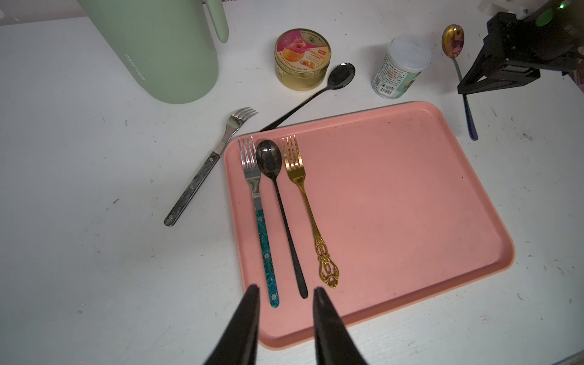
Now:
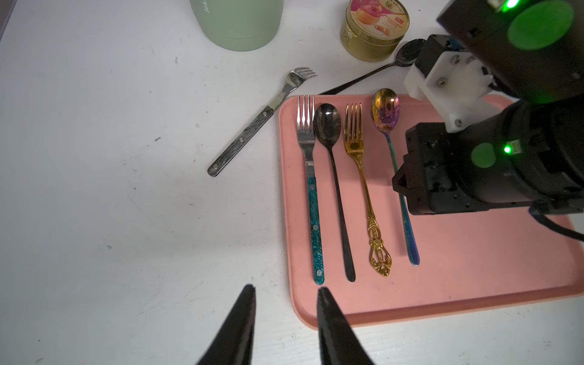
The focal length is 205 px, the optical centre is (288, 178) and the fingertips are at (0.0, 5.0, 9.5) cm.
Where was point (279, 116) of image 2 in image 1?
[225, 159]
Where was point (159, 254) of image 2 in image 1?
[128, 309]
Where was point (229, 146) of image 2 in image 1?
[181, 196]
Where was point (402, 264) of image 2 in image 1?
[349, 273]
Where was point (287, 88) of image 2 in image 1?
[229, 131]
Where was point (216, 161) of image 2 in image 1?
[171, 211]
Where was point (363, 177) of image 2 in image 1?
[306, 200]
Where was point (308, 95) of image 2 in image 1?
[247, 136]
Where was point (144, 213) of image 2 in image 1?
[109, 273]
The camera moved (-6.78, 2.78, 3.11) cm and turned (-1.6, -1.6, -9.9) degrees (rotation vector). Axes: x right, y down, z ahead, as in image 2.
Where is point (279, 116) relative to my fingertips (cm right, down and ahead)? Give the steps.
Match in image 1: (225, 159)
Lens distortion: small
Corrected for the turn = (225, 159) rotated by (1.6, 1.6, 9.9) degrees = (236, 143)
Shift in x = 236 - 279 = -43 px
Pixels from centre = 236 - 288 = -52 px
Depth = (focal length * move right - pixels from centre * move ahead) / shift = (205 * (-6.78) - (-52) * 3.11) / (-43) = (-1389.9 - (-161.72)) / (-43) = -1228.18 / (-43) = 28.6 cm
Right of the camera: about -1.3 cm
Down from the camera: about -8.0 cm
From the fingertips = (right, down, depth) - fingertips = (-1.3, -8.0, 28.6) - (0.0, 5.0, 9.5) = (-1.3, -13.0, 19.1) cm
If I closed now, would that point be between the fingertips? no
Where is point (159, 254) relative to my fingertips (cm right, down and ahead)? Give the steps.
Match in image 1: (128, 309)
Lens distortion: small
Corrected for the turn = (128, 309) rotated by (1.6, 1.6, 9.9) degrees = (121, 271)
Shift in x = 121 - 159 = -38 px
Pixels from centre = 121 - 288 = -167 px
Depth = (focal length * move right - pixels from centre * move ahead) / shift = (205 * (-6.78) - (-167) * 3.11) / (-38) = (-1389.9 - (-519.37)) / (-38) = -870.53 / (-38) = 22.9 cm
Right of the camera: about -14.4 cm
Down from the camera: about 8.0 cm
From the fingertips = (right, down, depth) - fingertips = (-14.4, 8.0, 22.9) - (0.0, 5.0, 9.5) = (-14.4, 3.0, 13.4) cm
If I closed now, would that point be between the fingertips? no
